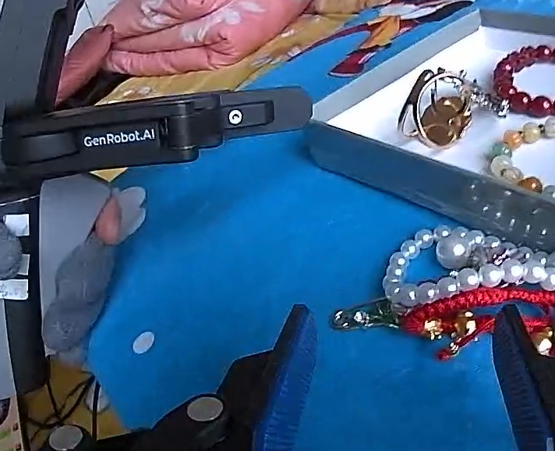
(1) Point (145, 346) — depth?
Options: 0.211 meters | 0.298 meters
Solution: 0.211 meters
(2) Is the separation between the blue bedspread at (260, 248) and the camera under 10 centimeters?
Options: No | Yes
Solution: No
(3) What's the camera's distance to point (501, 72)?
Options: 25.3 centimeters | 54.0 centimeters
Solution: 25.3 centimeters
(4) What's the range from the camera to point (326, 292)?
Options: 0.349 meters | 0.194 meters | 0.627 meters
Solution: 0.194 meters
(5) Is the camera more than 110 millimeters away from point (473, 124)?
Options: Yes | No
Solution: Yes
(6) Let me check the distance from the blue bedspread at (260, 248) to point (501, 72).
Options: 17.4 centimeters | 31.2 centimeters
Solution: 17.4 centimeters
